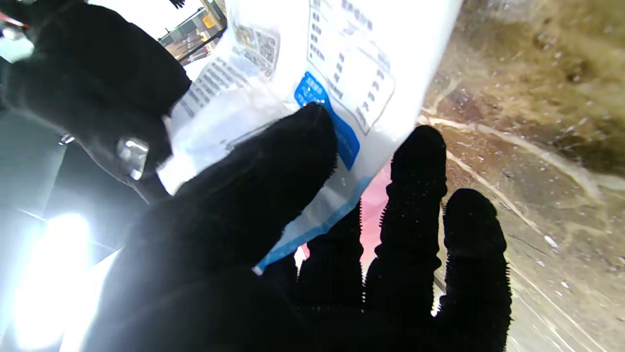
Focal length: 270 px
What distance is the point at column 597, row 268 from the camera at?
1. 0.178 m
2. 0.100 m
2
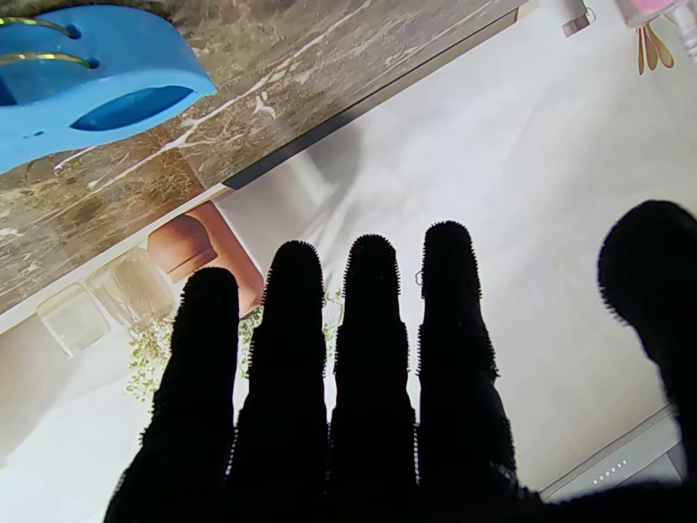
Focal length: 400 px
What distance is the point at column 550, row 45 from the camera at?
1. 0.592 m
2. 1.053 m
1
